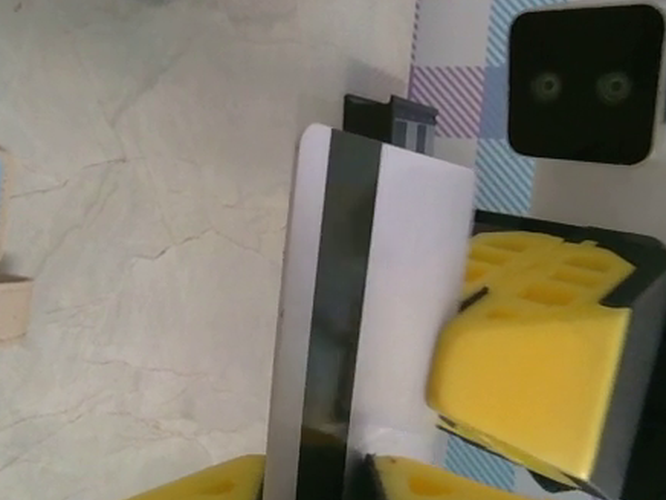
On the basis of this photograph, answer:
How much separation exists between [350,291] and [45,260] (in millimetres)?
190

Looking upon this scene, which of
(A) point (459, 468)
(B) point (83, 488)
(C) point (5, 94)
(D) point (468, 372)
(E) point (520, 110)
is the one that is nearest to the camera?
(D) point (468, 372)

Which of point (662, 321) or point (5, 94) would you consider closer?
point (662, 321)

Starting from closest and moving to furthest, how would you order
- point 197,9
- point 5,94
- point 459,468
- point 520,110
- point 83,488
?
point 520,110 → point 5,94 → point 83,488 → point 197,9 → point 459,468

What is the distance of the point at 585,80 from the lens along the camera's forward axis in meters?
0.162

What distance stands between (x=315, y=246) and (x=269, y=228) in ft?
1.110

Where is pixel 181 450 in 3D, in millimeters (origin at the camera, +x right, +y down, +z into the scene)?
(-86, 113, 334)

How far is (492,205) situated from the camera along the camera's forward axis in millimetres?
744

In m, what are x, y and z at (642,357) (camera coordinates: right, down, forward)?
(0.066, 0.023, 0.128)

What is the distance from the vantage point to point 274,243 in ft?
1.368

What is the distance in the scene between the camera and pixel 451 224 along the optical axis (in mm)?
104

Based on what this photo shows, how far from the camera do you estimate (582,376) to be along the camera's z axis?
0.110m

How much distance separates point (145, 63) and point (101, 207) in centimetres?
7.1

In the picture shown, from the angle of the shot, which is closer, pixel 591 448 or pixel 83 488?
pixel 591 448

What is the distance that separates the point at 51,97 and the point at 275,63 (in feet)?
0.628

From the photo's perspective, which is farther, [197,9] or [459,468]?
[459,468]

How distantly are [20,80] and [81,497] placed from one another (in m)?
0.179

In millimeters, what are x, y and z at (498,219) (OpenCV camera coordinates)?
(50, -9, 184)

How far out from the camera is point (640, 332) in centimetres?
12.2

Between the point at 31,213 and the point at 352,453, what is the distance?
185 mm

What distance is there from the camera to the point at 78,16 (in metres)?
0.233

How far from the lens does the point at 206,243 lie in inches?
13.30

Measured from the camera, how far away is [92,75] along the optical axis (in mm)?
243
